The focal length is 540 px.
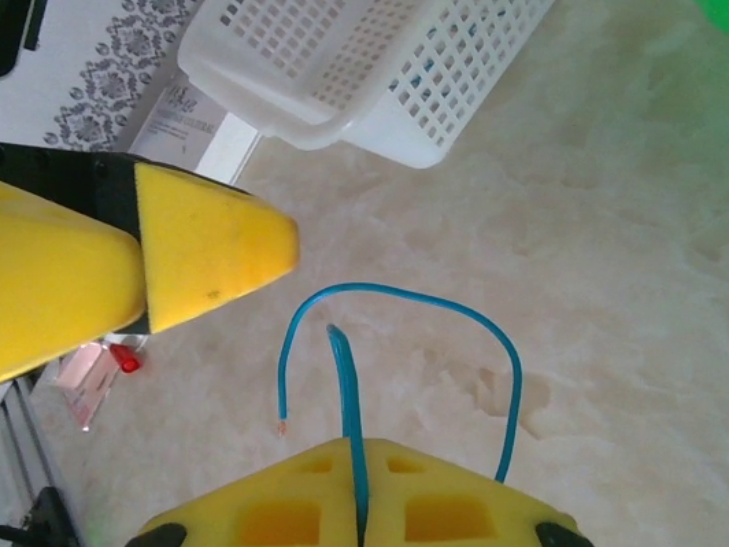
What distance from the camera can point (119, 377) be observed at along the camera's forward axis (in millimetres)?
504

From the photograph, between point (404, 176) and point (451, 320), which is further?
point (404, 176)

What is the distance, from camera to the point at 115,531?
423 mm

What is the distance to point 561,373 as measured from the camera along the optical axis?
0.257 m

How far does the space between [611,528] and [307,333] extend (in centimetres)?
21.4

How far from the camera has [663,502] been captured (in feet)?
0.705

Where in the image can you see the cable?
(461, 309)

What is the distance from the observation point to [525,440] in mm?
256

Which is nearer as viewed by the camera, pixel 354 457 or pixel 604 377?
pixel 354 457

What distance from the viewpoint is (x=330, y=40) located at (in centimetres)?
45.6

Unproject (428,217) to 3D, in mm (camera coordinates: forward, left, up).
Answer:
(343, -40, 36)

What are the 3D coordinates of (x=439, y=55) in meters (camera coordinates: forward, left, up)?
(0.263, -0.037, 0.107)

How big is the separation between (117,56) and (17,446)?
1.503 ft

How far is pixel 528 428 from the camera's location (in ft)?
0.844

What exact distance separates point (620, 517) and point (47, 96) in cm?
65.9

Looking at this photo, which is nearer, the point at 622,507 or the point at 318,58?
the point at 622,507

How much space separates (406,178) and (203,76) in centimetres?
16.9

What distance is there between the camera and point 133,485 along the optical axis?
42.9cm
